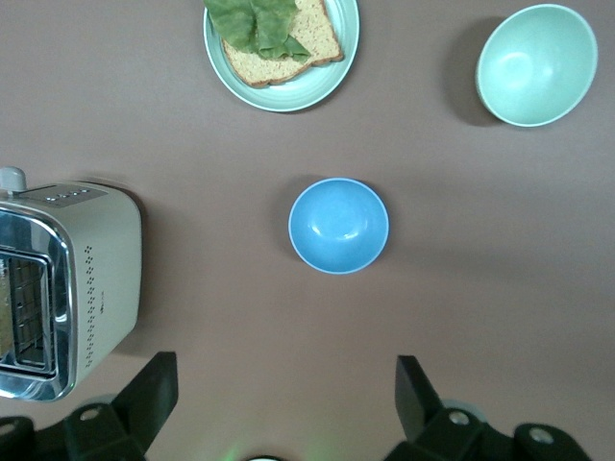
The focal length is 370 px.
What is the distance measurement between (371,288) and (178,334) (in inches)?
13.04

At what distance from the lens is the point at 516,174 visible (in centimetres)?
52.5

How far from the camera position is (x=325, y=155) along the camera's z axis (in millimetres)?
535

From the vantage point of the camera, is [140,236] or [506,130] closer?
[506,130]

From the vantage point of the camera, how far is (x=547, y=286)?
0.564 m

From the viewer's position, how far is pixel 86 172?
0.559 metres

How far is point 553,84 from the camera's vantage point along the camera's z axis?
474 mm

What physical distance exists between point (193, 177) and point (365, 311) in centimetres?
33.7

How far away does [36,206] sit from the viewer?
15.99 inches

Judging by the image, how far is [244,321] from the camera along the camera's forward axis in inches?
24.04

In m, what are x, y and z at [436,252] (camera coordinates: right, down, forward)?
(0.190, 0.026, 0.561)

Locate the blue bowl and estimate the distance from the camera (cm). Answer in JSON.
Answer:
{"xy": [338, 226], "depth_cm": 55.3}

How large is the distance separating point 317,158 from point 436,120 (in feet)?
0.568

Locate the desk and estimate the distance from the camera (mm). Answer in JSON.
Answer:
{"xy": [193, 144], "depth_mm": 540}

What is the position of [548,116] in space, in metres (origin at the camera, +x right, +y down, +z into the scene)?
(0.298, -0.148, 0.462)

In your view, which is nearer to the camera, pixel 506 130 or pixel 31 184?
pixel 506 130

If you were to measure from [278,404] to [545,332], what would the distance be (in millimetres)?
455

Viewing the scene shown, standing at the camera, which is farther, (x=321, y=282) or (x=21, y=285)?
(x=321, y=282)

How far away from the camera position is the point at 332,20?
1.567 ft
